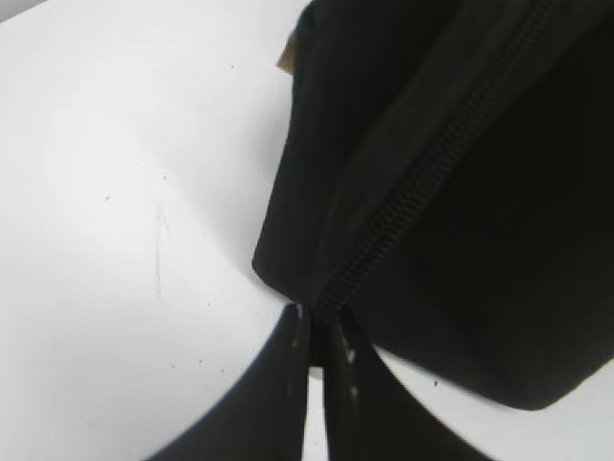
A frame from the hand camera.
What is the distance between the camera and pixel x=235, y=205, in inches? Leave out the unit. 9.4
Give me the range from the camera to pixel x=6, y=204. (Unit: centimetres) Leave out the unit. 23.3
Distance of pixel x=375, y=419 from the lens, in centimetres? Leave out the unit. 7.1
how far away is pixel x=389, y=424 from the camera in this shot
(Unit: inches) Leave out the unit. 2.7
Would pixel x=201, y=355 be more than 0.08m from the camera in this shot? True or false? True
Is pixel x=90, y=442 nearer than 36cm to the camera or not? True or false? True
